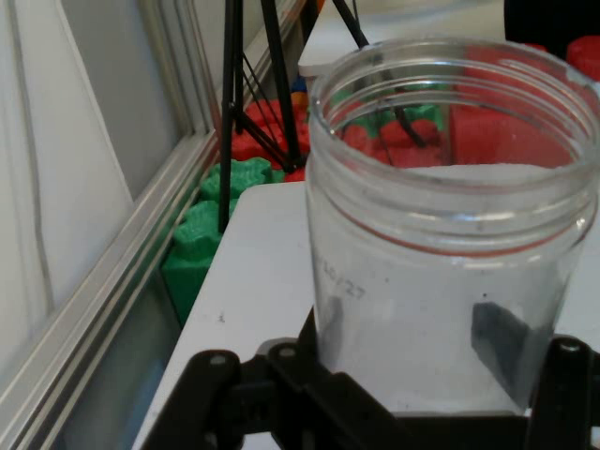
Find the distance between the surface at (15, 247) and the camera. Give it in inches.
Maybe 26.1 in.

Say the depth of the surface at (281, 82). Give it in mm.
Roughly 915 mm from the viewpoint.

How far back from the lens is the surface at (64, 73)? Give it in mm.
It's 767 mm away.

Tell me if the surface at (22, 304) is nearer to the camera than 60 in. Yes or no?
Yes

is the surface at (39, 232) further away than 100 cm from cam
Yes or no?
No

